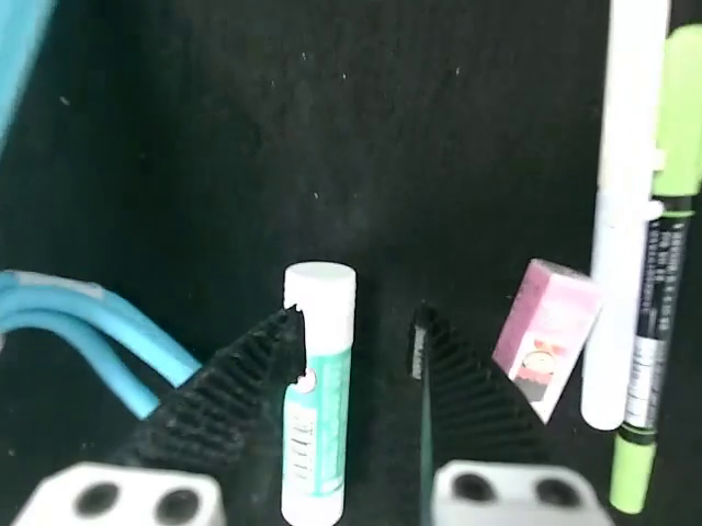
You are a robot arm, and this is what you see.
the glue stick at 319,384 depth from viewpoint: 134 millimeters
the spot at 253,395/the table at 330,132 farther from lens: The table at 330,132
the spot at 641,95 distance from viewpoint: 127 millimeters
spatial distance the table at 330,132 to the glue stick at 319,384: 70 millimeters
